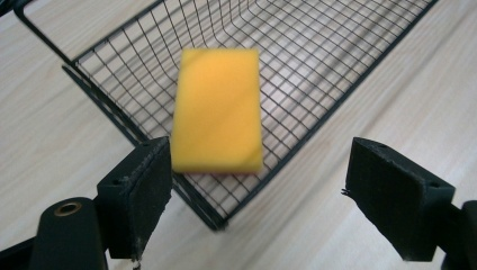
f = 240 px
1. Check which of the basket at 323,41 and the yellow rectangular foam sponge at 216,136 is farther from the camera.
basket
2. In the real world, how wide is the yellow rectangular foam sponge at 216,136? Use cm.
6.7
3. Estimate the distance that separates the basket at 323,41 and the yellow rectangular foam sponge at 216,136. Use cm.
16.1
